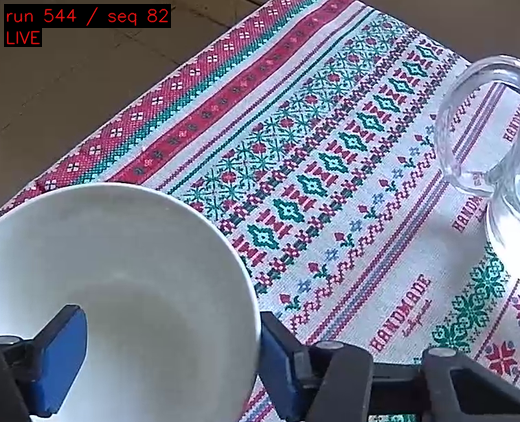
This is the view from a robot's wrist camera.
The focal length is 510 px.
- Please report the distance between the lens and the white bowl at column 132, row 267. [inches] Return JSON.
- {"answer_in": 6.5}
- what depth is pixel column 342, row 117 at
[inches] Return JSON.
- {"answer_in": 10.3}
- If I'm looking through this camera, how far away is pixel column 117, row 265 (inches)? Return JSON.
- {"answer_in": 6.5}
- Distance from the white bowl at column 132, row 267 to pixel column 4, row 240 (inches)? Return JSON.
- {"answer_in": 1.7}
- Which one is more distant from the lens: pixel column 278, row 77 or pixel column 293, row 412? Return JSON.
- {"answer": "pixel column 278, row 77"}
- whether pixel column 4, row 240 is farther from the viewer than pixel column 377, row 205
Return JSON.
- {"answer": false}
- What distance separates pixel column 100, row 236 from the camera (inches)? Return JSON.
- {"answer_in": 6.4}
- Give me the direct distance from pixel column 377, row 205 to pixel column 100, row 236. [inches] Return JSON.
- {"answer_in": 5.0}
